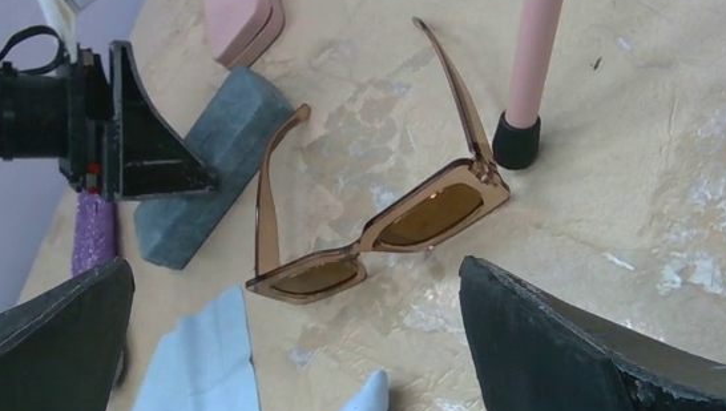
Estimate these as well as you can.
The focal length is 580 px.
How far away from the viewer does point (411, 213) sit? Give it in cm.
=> 26 cm
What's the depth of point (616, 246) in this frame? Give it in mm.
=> 236 mm
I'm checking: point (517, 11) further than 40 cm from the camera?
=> no
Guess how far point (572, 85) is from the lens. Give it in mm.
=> 275 mm
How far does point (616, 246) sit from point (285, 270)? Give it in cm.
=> 15 cm
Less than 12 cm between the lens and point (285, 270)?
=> no
